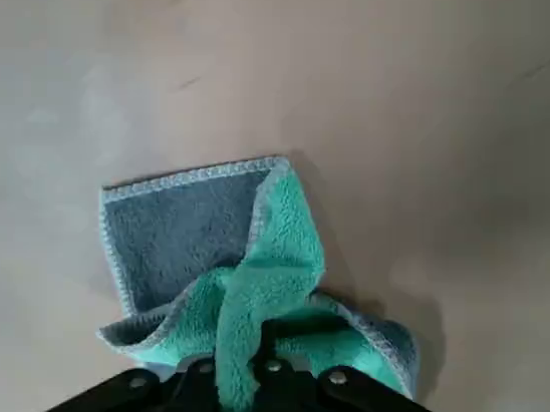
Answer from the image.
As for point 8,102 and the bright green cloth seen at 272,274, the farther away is point 8,102.
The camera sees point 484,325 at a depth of 7 inches.
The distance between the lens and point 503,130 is 5 inches.
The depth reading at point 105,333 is 6 inches.
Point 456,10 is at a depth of 5 inches.
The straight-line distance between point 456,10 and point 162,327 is 6 inches.
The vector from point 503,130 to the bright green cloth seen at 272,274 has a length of 4 inches.
